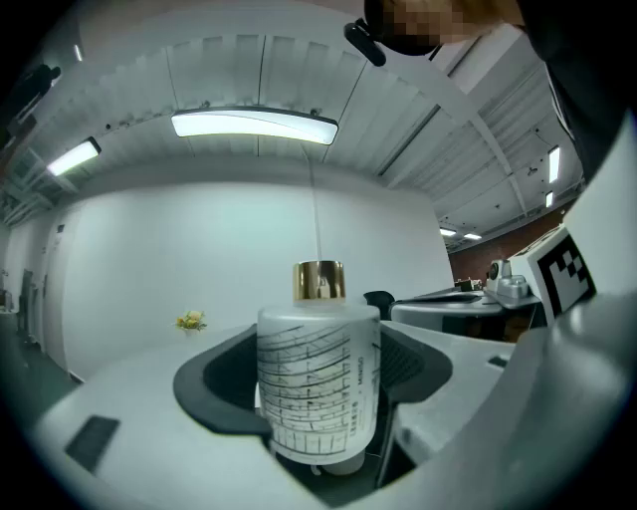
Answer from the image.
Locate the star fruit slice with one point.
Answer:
not found
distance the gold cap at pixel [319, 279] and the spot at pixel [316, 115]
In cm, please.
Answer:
159 cm
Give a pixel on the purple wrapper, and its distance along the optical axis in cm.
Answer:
no purple wrapper in view
